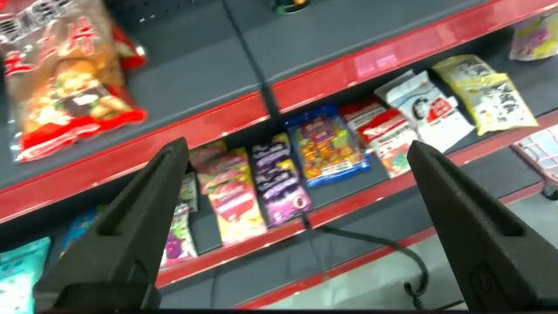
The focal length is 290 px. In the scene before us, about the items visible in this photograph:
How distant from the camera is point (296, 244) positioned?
42.41 inches

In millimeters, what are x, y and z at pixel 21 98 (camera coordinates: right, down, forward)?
(-350, -88, 390)

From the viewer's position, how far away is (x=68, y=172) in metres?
0.380

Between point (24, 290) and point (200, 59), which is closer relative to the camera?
point (200, 59)

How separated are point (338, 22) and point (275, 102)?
0.522 ft

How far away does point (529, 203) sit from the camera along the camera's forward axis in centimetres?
110.3

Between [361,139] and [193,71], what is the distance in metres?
0.496

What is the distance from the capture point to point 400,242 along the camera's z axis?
1029 millimetres

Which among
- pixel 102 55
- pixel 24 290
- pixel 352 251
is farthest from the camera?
pixel 352 251

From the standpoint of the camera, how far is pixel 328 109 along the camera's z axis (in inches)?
33.05

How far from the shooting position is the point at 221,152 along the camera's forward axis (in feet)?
2.815

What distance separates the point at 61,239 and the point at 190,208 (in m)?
0.399

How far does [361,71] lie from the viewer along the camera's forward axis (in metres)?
0.386

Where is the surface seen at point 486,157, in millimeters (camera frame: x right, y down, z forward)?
(819, -20, 1127)

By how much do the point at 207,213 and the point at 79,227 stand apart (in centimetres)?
37.3

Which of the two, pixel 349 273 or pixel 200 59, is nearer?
pixel 200 59

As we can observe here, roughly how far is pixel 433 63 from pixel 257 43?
0.697 m

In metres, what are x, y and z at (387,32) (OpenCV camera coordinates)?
(0.146, -0.173, 0.382)

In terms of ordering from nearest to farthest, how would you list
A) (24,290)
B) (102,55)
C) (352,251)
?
1. (102,55)
2. (24,290)
3. (352,251)

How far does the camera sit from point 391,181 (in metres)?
0.720

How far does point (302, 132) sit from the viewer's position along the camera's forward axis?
806mm

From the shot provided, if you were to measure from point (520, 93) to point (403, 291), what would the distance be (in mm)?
725
